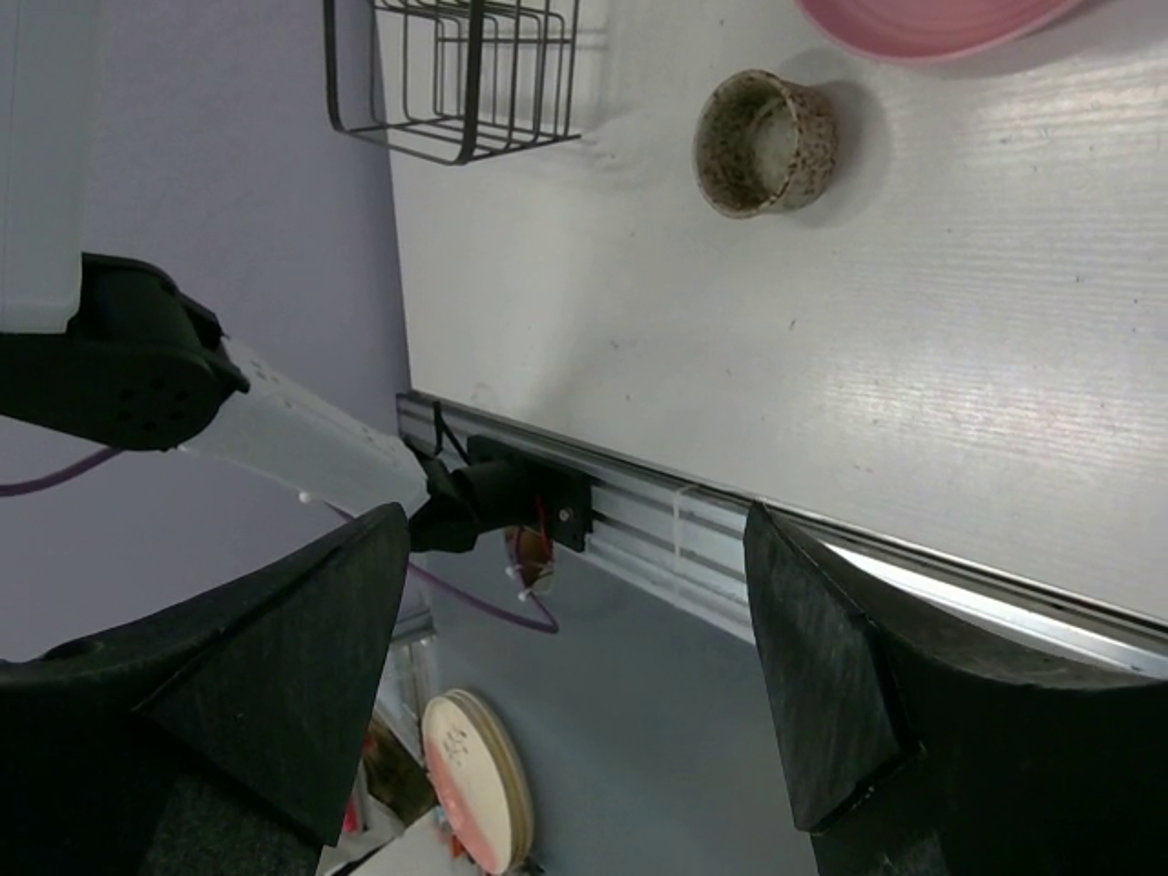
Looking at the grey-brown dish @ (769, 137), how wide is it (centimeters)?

8 centimeters

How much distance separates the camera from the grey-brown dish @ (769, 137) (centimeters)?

39 centimeters

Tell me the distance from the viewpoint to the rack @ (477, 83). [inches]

17 inches

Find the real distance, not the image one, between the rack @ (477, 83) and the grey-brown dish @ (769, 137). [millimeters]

179 millimeters

